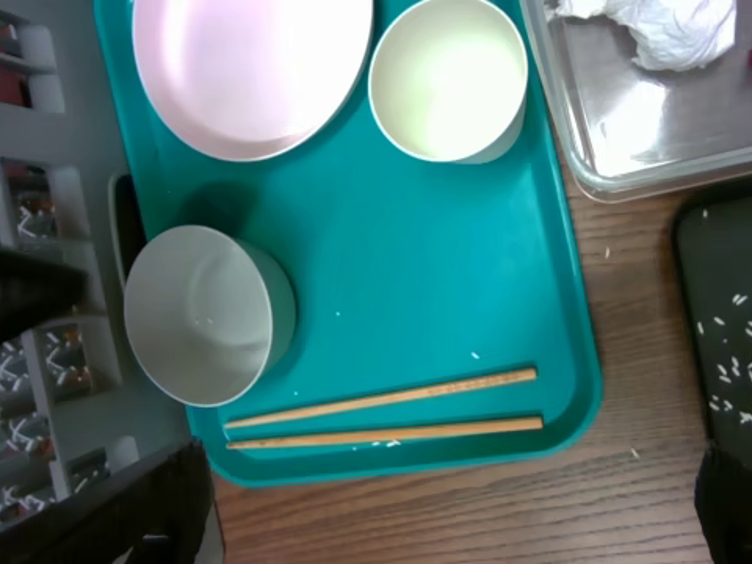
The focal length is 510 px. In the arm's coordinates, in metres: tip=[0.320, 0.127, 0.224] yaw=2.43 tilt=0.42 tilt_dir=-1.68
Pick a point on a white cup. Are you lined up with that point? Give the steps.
White cup: pixel (450, 63)
Where the gripper would land: (544, 304)
Offset right in the image ~ -0.040 m
Offset up in the image ~ 0.124 m
Image right, in the arm's axes = (cos(yaw), sin(yaw)) = (cos(2.43), sin(2.43)) = (-0.757, 0.653)
Image up, in the arm's axes = (-sin(yaw), cos(yaw)) = (-0.653, -0.757)
Move = offset right * image right + offset up * image up = -0.040 * (-0.757, 0.653) + 0.124 * (-0.653, -0.757) = (-0.051, -0.120) m
Target = tip + move = (0.320, 0.127) + (-0.051, -0.120) = (0.269, 0.007) m
Distance to move = sqrt((-0.051)**2 + (-0.120)**2) = 0.130 m
Lined up (within 0.02 m)? 0.130 >= 0.02, so no
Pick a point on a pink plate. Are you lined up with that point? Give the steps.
Pink plate: pixel (248, 63)
Where the gripper would land: (544, 304)
Offset right in the image ~ -0.207 m
Offset up in the image ~ 0.163 m
Image right, in the arm's axes = (cos(yaw), sin(yaw)) = (cos(2.43), sin(2.43)) = (-0.757, 0.653)
Image up, in the arm's axes = (-sin(yaw), cos(yaw)) = (-0.653, -0.757)
Move = offset right * image right + offset up * image up = -0.207 * (-0.757, 0.653) + 0.163 * (-0.653, -0.757) = (0.050, -0.259) m
Target = tip + move = (0.320, 0.127) + (0.050, -0.259) = (0.370, -0.132) m
Distance to move = sqrt(0.050**2 + (-0.259)**2) = 0.264 m
Lined up (within 0.02 m)? 0.264 >= 0.02, so no
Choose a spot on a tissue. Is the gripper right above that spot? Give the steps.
Tissue: pixel (680, 28)
Where the gripper would land: (544, 304)
Offset right in the image ~ 0.067 m
Offset up in the image ~ 0.145 m
Image right, in the arm's axes = (cos(yaw), sin(yaw)) = (cos(2.43), sin(2.43)) = (-0.757, 0.653)
Image up, in the arm's axes = (-sin(yaw), cos(yaw)) = (-0.653, -0.757)
Move = offset right * image right + offset up * image up = 0.067 * (-0.757, 0.653) + 0.145 * (-0.653, -0.757) = (-0.145, -0.066) m
Target = tip + move = (0.320, 0.127) + (-0.145, -0.066) = (0.175, 0.061) m
Distance to move = sqrt((-0.145)**2 + (-0.066)**2) = 0.159 m
Lined up (within 0.02 m)? 0.159 >= 0.02, so no
